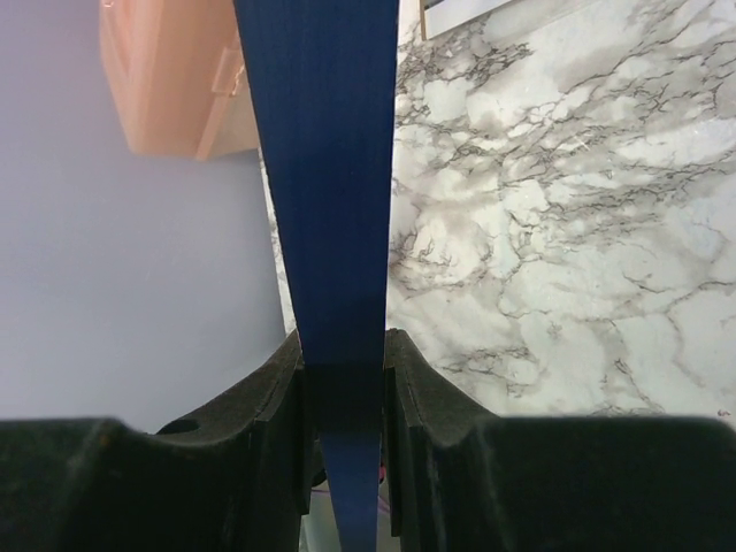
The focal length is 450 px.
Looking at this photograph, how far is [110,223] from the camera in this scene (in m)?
0.731

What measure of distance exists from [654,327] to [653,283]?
3.3cm

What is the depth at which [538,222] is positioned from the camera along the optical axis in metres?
0.389

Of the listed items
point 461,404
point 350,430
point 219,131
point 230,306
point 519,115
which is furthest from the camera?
point 230,306

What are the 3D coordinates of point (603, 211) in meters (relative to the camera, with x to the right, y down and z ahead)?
(0.178, -0.052, 0.343)

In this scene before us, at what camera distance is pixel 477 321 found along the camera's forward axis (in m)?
0.470

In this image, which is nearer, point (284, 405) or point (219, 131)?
point (284, 405)

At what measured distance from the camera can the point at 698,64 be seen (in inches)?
10.92

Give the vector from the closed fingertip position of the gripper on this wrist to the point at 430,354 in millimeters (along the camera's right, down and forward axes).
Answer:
(77, 72, 392)

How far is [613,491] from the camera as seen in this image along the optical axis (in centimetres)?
3.0

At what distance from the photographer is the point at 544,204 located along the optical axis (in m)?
0.382

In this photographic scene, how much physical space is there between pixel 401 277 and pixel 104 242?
1.660 feet

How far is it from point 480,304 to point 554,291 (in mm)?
87

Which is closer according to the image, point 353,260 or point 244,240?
point 353,260

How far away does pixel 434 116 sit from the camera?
45.8cm

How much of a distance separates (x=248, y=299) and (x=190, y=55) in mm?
468

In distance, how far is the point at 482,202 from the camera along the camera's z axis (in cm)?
43.2

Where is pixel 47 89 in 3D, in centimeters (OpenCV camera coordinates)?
(-48.2, -28.2, 66.5)

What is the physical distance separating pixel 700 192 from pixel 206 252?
74.0cm

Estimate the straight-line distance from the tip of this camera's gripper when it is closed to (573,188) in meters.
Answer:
0.283

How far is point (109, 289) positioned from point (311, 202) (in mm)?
784

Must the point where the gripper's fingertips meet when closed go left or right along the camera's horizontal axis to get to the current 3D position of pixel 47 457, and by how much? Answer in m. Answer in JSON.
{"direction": "left", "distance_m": 0.017}

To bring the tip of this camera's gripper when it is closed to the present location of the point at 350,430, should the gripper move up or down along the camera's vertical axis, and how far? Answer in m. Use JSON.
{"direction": "down", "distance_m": 0.022}

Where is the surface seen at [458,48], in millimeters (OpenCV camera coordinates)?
(81, -213, 417)

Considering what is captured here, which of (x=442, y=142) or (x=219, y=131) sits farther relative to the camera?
(x=219, y=131)

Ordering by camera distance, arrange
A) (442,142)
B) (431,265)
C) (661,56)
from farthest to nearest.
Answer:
(431,265) > (442,142) > (661,56)

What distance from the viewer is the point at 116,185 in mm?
730
